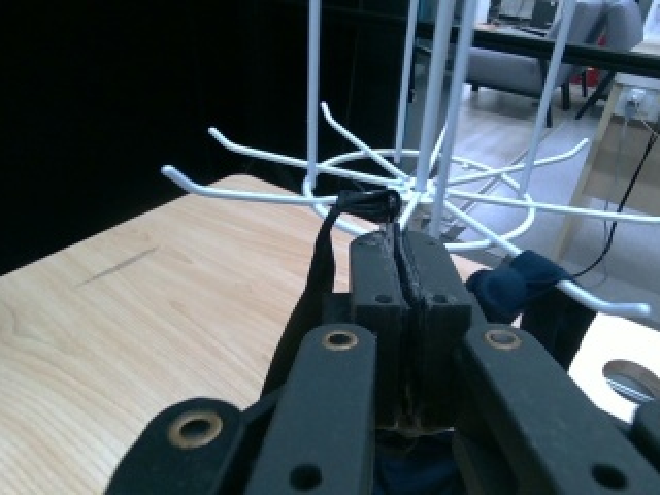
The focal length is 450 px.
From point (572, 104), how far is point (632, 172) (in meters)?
2.326

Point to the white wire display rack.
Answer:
(438, 194)

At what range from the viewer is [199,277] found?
464mm

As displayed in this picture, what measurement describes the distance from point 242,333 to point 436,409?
0.338m

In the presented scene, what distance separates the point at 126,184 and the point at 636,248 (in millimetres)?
1806

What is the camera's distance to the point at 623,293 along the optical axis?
57.43 inches

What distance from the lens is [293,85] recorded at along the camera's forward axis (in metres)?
1.366

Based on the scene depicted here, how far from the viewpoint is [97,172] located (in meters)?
1.047

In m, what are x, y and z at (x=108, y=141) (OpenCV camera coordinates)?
(-0.500, -0.241, 1.044)

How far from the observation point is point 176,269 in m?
0.474

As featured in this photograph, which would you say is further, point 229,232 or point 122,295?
point 229,232

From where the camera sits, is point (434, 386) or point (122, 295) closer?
point (434, 386)

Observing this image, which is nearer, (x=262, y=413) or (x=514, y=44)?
(x=262, y=413)

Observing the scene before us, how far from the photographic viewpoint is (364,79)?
128.6 cm

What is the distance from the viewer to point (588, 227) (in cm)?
167.5

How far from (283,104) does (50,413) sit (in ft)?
3.886

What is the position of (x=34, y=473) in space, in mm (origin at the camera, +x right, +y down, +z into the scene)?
(-188, 144, 297)

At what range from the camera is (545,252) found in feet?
5.348
